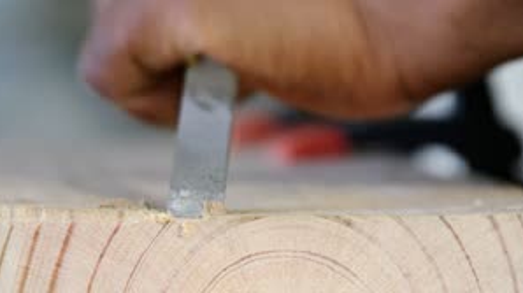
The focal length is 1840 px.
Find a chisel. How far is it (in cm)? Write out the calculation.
Pixel: (202, 139)
Endpoints: (192, 216), (213, 62)
Size in the image = sqrt((213 - 192)**2 + (216 - 62)**2) = 155 px
True size ~ 6.0 cm
Depth = focal length * true size / size in the image = 1840 * 6.0 / 155 = 71.2 cm
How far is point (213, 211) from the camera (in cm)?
65.1
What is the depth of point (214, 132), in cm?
71.5
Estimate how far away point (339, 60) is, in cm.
79.4
